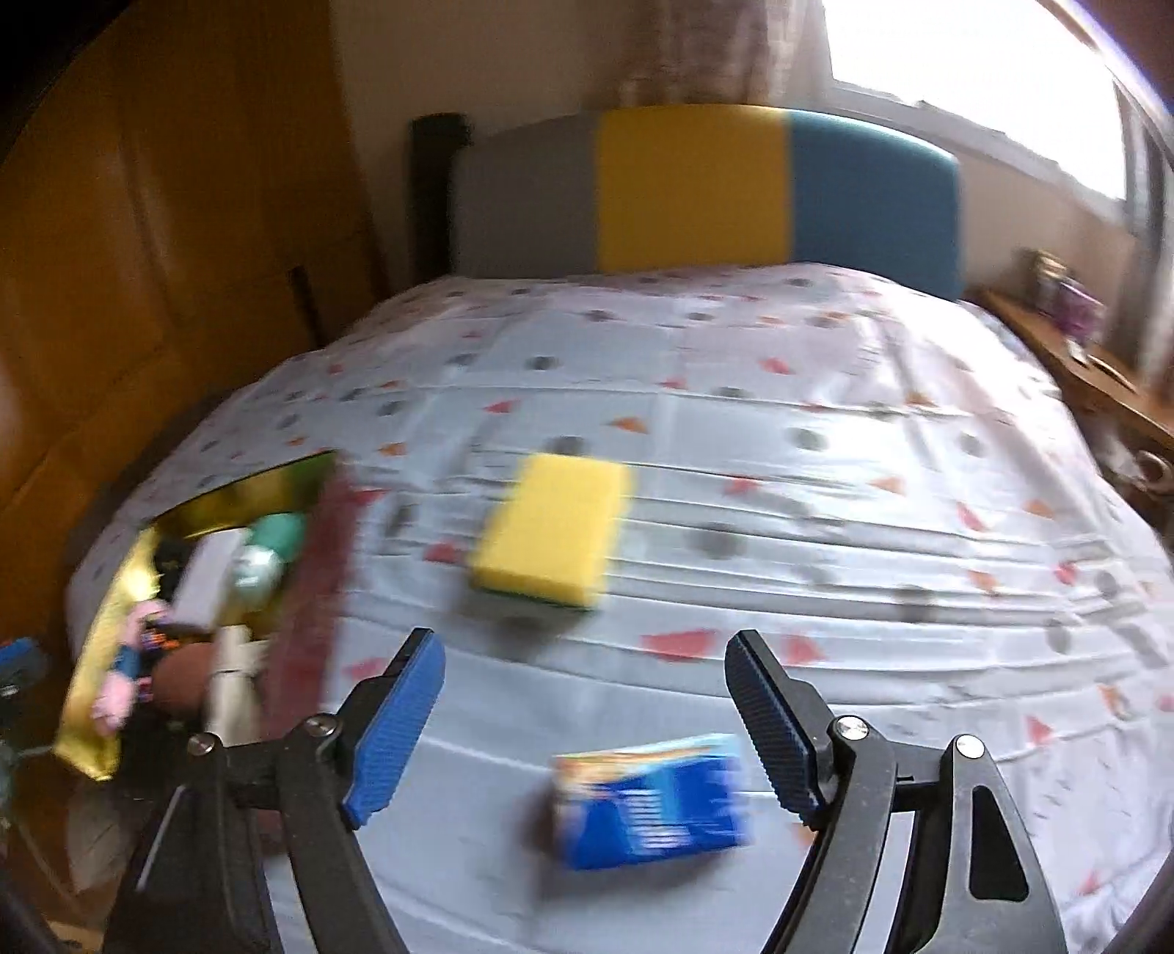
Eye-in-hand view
**What is the larger object in real life, the yellow sponge or the blue packet?
(A) the yellow sponge
(B) the blue packet**
(A) the yellow sponge

**Please state how far the blue packet near [654, 800] has to travel left/right, up/down and forward/back, in directions relative to the camera, to get to the yellow sponge near [551, 533].
(A) 46 mm to the right, then 101 mm up, then 106 mm forward
(B) 46 mm to the left, then 101 mm down, then 106 mm forward
(C) 46 mm to the left, then 101 mm up, then 106 mm forward
(D) 46 mm to the right, then 101 mm down, then 106 mm forward**
(C) 46 mm to the left, then 101 mm up, then 106 mm forward

